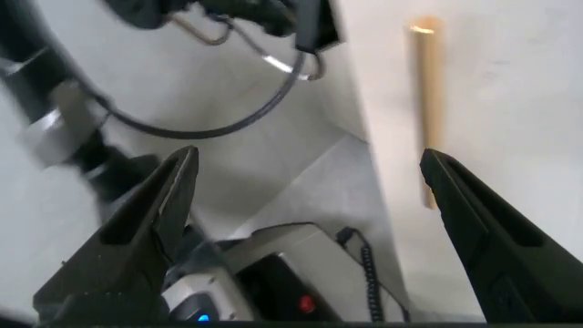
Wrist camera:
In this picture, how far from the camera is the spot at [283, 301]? Around 61.8 cm.
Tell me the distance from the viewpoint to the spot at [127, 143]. Around 73.7 cm.
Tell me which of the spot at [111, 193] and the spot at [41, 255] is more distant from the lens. The spot at [41, 255].
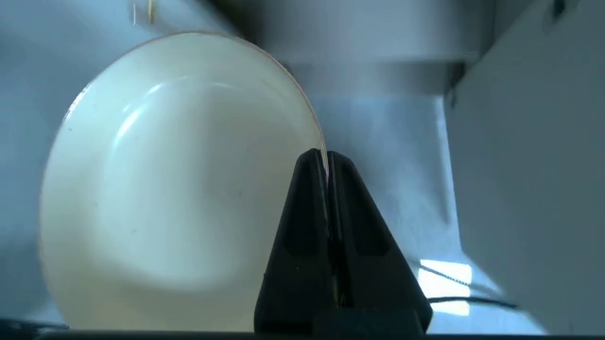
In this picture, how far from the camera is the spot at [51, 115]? Around 69.4 cm.
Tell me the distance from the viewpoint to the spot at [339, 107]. Around 98.6 cm.
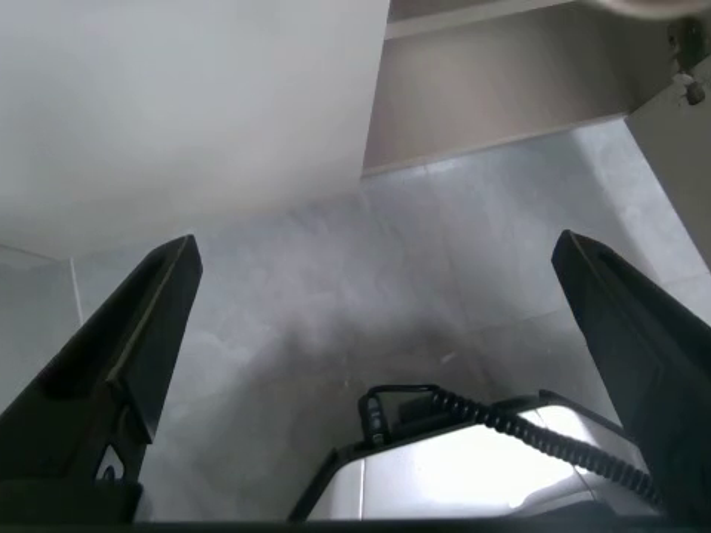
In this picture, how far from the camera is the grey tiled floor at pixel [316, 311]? Around 74.3 cm.
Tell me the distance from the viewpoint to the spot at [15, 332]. Around 57.5 cm.
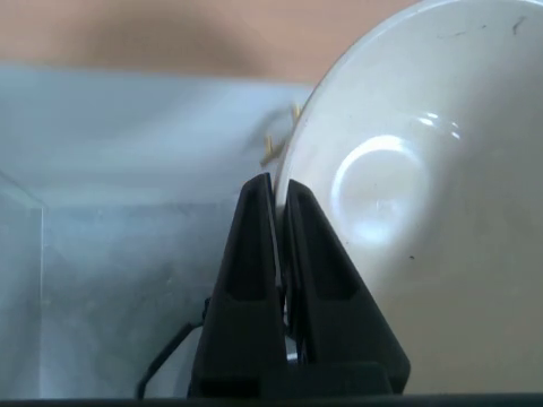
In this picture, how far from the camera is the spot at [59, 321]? Around 86.5 cm.
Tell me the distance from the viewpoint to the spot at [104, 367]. Around 88.7 cm.
